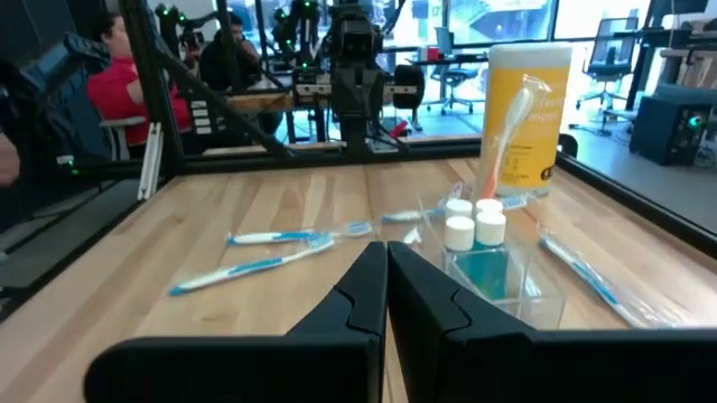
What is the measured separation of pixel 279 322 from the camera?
13.19 inches

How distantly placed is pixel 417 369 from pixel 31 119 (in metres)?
0.843

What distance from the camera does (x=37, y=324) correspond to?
1.133 ft

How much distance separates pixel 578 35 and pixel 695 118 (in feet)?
6.963

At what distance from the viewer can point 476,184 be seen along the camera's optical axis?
59.8 cm

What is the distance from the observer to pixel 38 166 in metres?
0.703

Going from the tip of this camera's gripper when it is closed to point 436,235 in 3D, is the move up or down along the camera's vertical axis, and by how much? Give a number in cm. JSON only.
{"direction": "down", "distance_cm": 2.8}

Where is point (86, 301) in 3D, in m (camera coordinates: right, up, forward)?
(-0.279, -0.107, 0.374)

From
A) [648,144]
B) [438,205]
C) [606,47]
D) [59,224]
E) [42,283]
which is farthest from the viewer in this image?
[606,47]

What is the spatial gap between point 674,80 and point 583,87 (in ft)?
4.036

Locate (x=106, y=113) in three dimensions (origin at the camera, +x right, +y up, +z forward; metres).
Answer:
(-1.240, 0.420, 1.796)

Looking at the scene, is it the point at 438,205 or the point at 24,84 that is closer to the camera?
the point at 438,205

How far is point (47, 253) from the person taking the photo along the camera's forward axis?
2066 mm

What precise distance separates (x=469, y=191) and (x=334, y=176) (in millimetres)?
241

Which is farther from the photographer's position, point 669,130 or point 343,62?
point 669,130

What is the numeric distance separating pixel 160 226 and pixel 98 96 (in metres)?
1.680

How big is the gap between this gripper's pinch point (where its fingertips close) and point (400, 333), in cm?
2.6

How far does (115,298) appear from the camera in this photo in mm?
378

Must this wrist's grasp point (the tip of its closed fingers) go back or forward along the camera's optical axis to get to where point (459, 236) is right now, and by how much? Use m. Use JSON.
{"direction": "forward", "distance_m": 0.180}

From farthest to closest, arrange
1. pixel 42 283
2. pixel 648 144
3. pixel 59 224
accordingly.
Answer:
pixel 648 144 > pixel 59 224 > pixel 42 283

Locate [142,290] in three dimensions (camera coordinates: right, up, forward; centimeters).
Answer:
(-22.9, -9.9, 38.8)

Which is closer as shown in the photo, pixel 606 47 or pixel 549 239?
pixel 549 239

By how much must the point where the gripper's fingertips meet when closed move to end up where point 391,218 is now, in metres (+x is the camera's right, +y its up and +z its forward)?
(0.037, -0.010, 0.394)

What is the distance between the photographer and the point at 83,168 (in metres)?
0.723

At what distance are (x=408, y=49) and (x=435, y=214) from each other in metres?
4.324

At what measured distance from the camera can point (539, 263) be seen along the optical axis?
0.394 metres

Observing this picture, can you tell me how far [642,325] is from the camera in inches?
11.75
